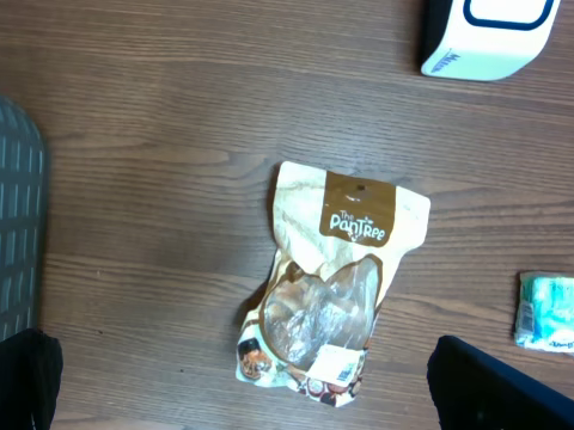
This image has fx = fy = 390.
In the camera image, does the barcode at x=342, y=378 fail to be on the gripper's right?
no
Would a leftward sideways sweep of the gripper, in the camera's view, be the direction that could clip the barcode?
no
